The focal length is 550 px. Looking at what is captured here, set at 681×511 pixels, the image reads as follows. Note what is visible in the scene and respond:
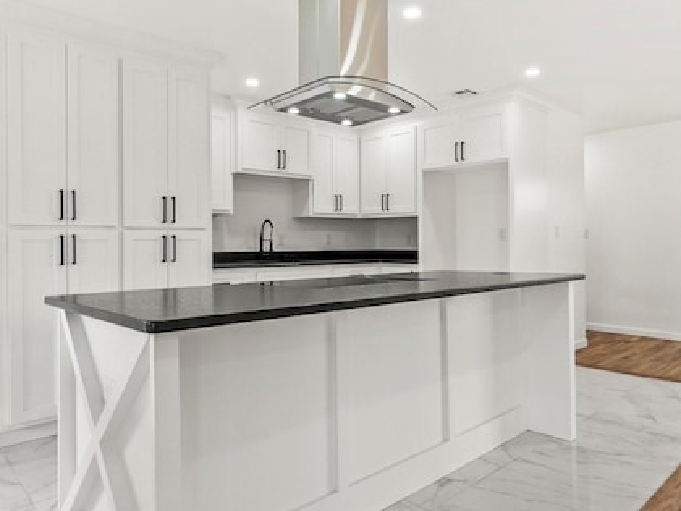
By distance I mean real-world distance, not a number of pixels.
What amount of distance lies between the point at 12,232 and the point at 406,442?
2.36 metres

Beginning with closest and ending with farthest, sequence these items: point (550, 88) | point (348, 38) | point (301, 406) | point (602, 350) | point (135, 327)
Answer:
point (135, 327)
point (301, 406)
point (348, 38)
point (550, 88)
point (602, 350)

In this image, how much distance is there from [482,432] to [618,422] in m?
1.09

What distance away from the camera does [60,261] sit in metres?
3.13

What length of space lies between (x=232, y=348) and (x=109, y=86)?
2264 millimetres

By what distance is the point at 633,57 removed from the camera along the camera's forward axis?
3.98 meters

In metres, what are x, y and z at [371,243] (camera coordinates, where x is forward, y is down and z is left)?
(6.41, -0.14, -0.36)

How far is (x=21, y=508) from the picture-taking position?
2.31m

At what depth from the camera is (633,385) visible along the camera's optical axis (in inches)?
167

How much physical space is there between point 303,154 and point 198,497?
4.06 meters

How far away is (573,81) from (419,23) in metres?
1.94

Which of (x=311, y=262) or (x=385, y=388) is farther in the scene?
(x=311, y=262)

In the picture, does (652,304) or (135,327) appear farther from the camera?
(652,304)

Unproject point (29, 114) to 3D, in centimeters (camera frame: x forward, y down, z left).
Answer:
(302, -79, 173)

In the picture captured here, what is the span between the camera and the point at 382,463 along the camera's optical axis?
2.34 meters

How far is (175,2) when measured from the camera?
2.98m

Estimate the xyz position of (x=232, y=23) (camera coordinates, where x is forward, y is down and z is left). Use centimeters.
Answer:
(327, -140, 66)

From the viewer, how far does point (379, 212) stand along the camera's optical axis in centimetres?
571

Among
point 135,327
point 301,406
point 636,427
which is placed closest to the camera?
point 135,327

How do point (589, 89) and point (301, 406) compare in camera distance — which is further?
point (589, 89)

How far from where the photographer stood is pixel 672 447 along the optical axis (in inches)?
118

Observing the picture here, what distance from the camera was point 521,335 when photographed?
10.6 feet

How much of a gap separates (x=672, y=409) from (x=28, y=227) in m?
4.15
